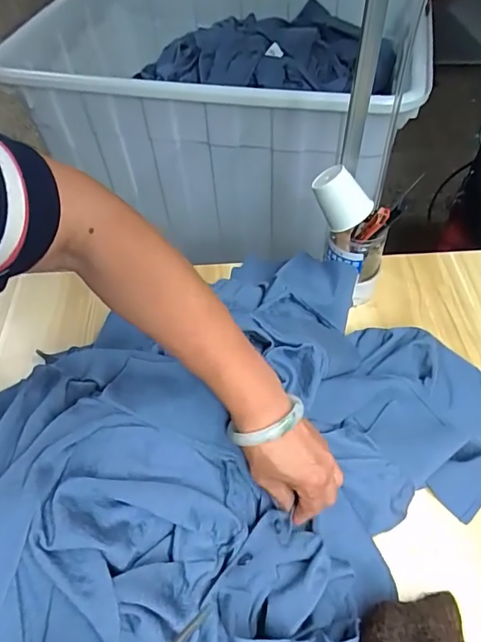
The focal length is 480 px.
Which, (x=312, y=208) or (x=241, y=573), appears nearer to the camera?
(x=241, y=573)

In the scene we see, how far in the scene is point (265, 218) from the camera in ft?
4.027

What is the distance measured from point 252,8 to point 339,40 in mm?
267

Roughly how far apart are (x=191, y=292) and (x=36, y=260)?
110 millimetres

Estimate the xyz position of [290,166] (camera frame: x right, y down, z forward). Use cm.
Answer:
(11.1, -34.5, 108.2)

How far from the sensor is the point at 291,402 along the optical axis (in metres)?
0.419

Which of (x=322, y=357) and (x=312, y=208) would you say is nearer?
(x=322, y=357)

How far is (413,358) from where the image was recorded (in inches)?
22.92

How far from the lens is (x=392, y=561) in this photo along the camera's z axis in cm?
46.7

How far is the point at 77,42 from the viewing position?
1.261 metres

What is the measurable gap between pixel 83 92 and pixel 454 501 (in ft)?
3.302

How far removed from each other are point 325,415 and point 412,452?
97 millimetres

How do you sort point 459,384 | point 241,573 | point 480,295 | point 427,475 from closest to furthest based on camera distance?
point 241,573 < point 427,475 < point 459,384 < point 480,295

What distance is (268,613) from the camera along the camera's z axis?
1.317ft

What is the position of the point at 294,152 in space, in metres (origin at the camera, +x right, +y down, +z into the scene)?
(0.117, -0.364, 1.049)

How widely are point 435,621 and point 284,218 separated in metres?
0.961

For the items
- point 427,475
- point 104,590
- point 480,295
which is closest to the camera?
point 104,590

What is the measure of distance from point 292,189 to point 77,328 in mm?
613

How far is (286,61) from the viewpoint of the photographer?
1.118 meters

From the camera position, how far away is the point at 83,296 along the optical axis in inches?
29.81

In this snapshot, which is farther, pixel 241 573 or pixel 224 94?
pixel 224 94

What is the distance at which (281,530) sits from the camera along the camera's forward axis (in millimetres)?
441

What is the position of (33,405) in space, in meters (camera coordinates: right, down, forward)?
(-0.194, 0.079, 0.446)
